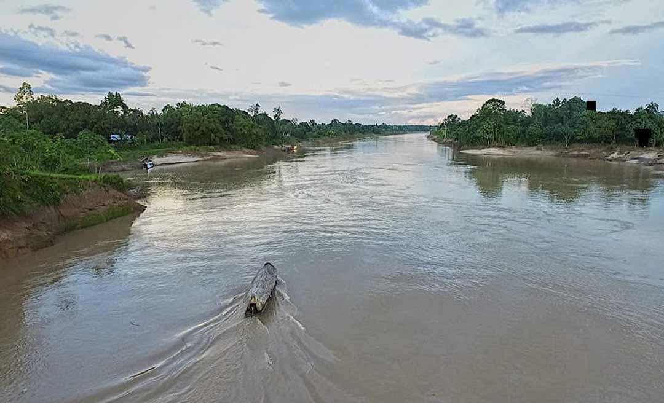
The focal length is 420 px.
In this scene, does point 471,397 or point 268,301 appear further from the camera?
point 268,301

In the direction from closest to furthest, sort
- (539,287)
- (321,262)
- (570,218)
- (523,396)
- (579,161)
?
(523,396)
(539,287)
(321,262)
(570,218)
(579,161)

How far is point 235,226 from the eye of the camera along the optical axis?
18.5m

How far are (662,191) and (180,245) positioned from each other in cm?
3051

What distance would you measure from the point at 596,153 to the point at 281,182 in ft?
151

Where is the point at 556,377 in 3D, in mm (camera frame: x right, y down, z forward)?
(3830, 3002, 7238)

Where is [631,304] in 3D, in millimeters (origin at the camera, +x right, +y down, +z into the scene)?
(7164, 2467, 10172)

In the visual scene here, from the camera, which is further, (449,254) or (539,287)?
(449,254)

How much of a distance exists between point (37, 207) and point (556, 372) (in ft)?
56.4

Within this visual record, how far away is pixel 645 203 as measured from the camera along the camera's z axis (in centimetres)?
2380

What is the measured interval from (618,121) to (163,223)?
199 feet

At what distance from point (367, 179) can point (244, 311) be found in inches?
1087

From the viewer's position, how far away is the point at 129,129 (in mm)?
62500

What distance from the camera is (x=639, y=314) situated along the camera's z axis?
9609 millimetres

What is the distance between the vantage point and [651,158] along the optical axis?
49031 millimetres

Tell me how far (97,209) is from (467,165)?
40.6 metres

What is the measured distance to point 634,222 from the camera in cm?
1892

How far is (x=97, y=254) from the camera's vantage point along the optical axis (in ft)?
48.3

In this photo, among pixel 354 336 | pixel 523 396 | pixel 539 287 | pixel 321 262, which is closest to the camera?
pixel 523 396

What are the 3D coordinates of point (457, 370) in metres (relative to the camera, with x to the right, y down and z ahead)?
(2.19, 2.97, 7.45)

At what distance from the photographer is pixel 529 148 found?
6862cm

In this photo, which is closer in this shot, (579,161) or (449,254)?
(449,254)

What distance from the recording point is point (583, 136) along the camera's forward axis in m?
60.4
